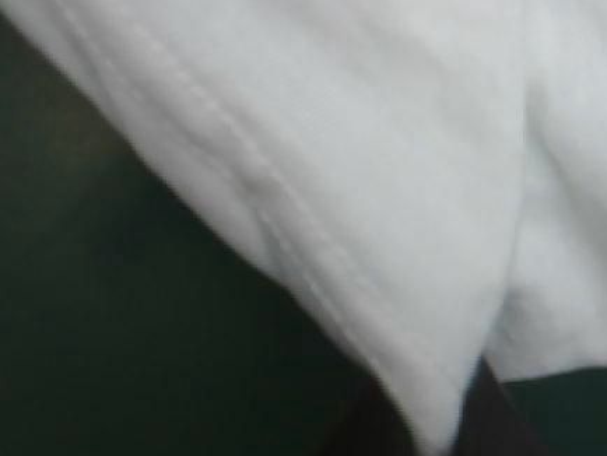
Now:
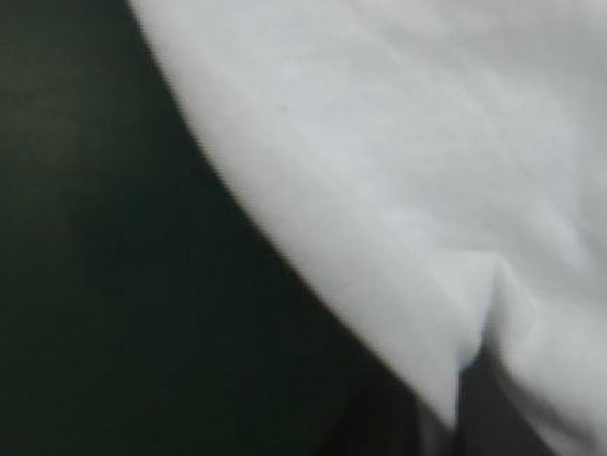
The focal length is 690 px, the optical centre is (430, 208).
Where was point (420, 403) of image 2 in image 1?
on the gripper
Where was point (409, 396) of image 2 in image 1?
on the gripper
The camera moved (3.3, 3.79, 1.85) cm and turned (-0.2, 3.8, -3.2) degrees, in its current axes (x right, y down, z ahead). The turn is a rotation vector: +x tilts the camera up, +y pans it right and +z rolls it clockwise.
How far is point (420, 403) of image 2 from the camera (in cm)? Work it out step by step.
Match in image 1: it moves with the camera, so can't triangulate
Estimated depth: about 9.8 cm
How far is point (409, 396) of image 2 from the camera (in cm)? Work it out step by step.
Match in image 1: it moves with the camera, so can't triangulate
Estimated depth: about 9.6 cm
